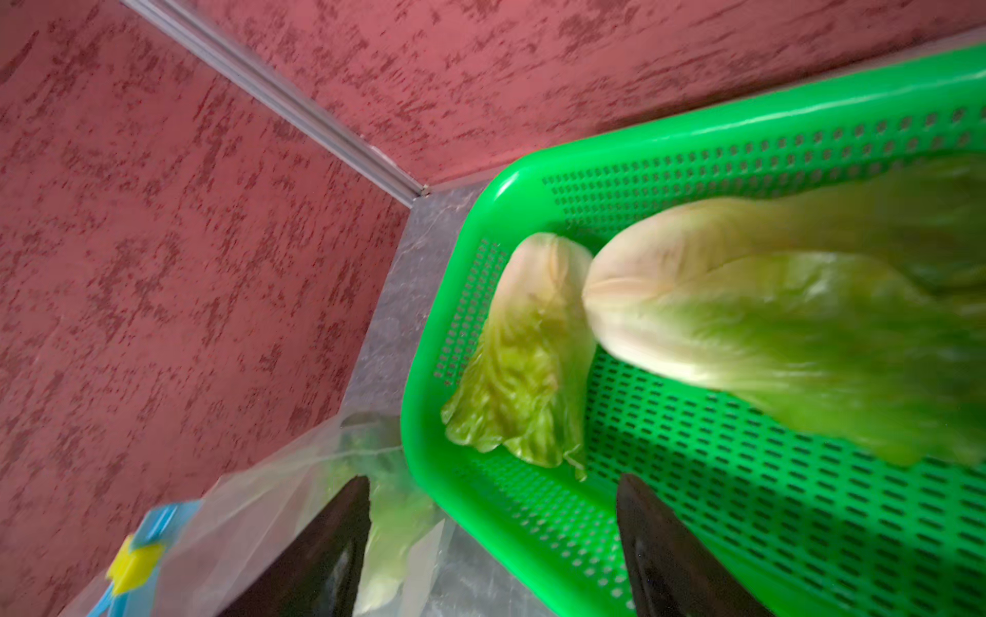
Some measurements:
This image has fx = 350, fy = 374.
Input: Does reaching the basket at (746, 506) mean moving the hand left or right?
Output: Right.
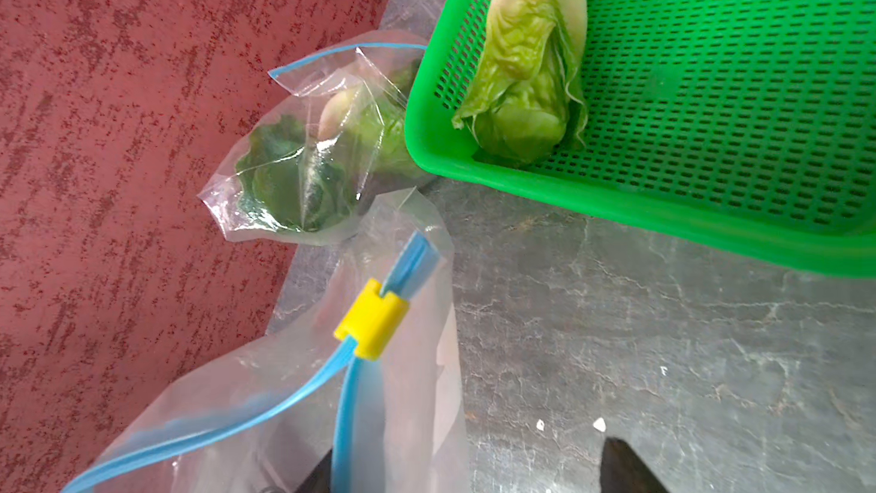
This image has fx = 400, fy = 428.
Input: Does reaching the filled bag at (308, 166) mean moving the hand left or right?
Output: Left.
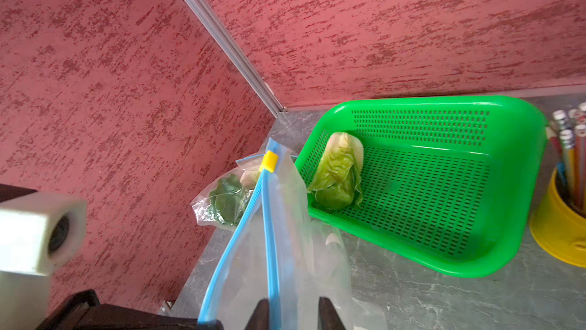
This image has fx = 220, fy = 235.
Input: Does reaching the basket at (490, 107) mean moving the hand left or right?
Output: Right.
